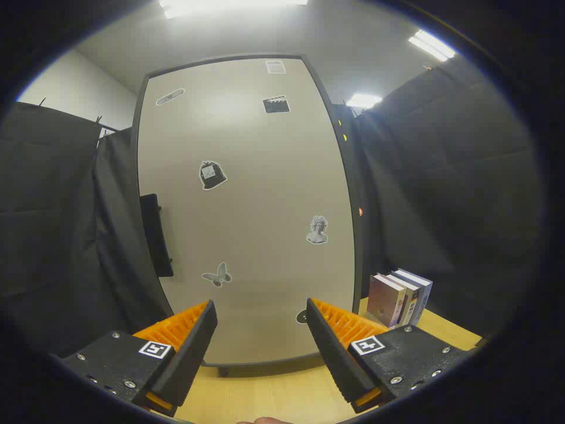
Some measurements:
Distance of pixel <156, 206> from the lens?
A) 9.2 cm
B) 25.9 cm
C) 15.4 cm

B)

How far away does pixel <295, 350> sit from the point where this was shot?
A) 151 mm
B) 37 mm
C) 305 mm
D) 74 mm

C)

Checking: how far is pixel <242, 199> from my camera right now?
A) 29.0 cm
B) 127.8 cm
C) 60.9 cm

A)

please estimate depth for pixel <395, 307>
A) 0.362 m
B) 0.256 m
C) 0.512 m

A)

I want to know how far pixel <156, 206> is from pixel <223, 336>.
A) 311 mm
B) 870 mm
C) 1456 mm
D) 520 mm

A)

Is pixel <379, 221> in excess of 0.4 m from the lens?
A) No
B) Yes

B)

